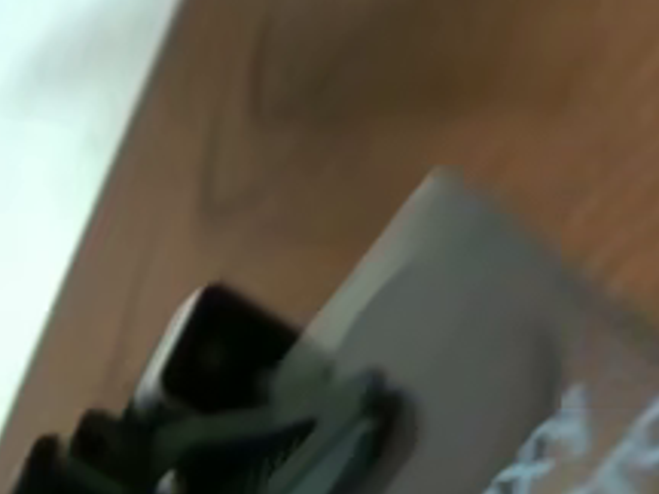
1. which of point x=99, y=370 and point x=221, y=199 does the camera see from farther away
point x=99, y=370
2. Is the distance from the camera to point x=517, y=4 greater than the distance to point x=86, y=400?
no
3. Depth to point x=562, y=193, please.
48.1 centimetres
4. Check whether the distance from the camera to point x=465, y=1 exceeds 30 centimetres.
yes
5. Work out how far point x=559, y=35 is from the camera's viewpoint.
46.9 centimetres
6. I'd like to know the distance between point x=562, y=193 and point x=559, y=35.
7.6 centimetres
